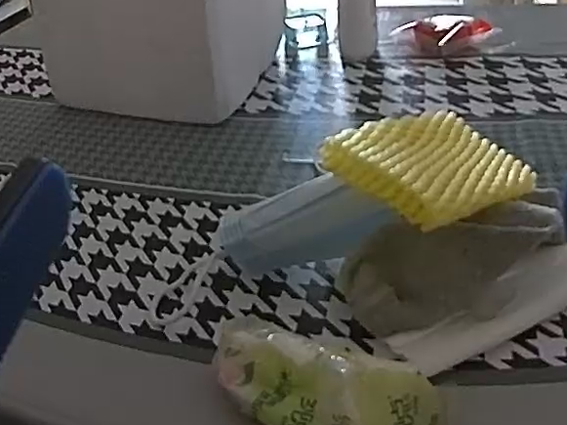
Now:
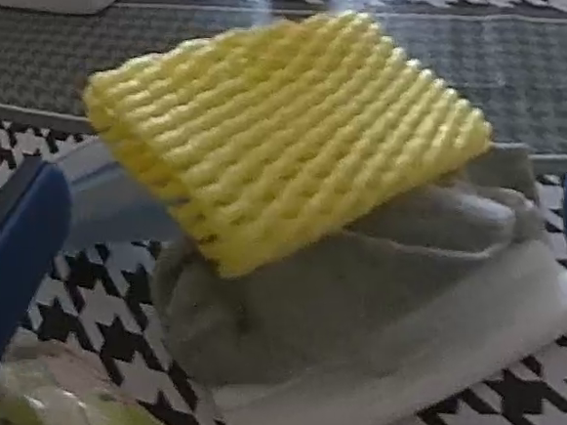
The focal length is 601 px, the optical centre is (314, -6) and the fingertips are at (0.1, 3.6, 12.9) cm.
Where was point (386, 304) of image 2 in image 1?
[493, 264]
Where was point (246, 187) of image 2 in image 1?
[428, 187]
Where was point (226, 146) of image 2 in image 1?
[412, 169]
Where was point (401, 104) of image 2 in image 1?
[486, 158]
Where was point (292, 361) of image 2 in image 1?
[438, 310]
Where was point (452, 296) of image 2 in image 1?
[527, 263]
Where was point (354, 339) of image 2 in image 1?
[473, 292]
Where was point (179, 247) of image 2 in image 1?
[356, 255]
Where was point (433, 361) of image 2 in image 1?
[518, 309]
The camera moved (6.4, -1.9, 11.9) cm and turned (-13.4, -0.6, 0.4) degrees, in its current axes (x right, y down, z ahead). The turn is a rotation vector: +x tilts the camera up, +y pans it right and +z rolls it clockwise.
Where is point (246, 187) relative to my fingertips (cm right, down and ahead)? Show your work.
Match in image 1: (428, 187)
Lens distortion: too large to triangulate
Depth by eye: about 12.0 cm
Right of the camera: about -1.4 cm
Down from the camera: about 4.0 cm
From the fingertips = (right, down, depth) - fingertips = (-1.4, 4.0, 12.0) - (0.1, 3.6, 12.9) = (-1.5, 0.4, -0.9) cm
Between the fingers? yes
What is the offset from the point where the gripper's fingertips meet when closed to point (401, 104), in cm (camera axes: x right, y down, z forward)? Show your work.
Match in image 1: (486, 158)
Lens distortion: too large to triangulate
Depth by eye: about 16.7 cm
Right of the camera = (x - centre x) * depth / focal length = (401 - 314) * 16.7 / 601 = 2.4 cm
Down from the camera = (y - centre y) * depth / focal length = (104 - (-6)) * 16.7 / 601 = 3.1 cm
From the fingertips = (right, down, depth) - fingertips = (2.4, 3.1, 16.7) - (0.1, 3.6, 12.9) = (2.3, -0.5, 3.8) cm
Between the fingers? no
